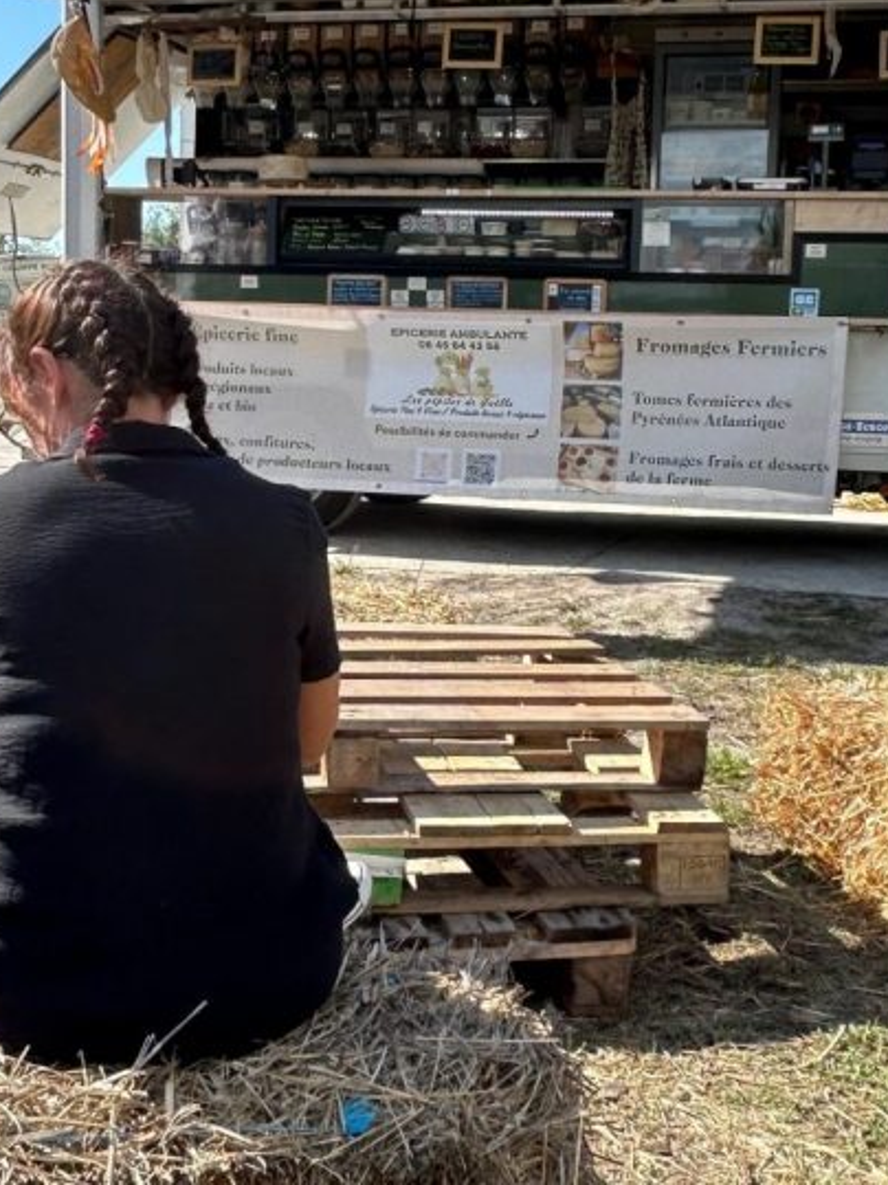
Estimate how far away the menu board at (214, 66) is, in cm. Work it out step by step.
Opposite edges: (188, 65), (245, 65)
True span: about 37.2 cm
Span in pixels = 245 - 188 = 57 px
Focal length: about 1570 px
Distance from the camera = focal length * true span / span in pixels = 1570 * 37.2 / 57 = 1024.6 cm
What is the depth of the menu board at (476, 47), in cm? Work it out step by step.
Opposite edges: (442, 47), (503, 47)
True span: about 38.7 cm
Span in pixels = 503 - 442 = 61 px
Distance from the camera = focal length * true span / span in pixels = 1570 * 38.7 / 61 = 996.0 cm
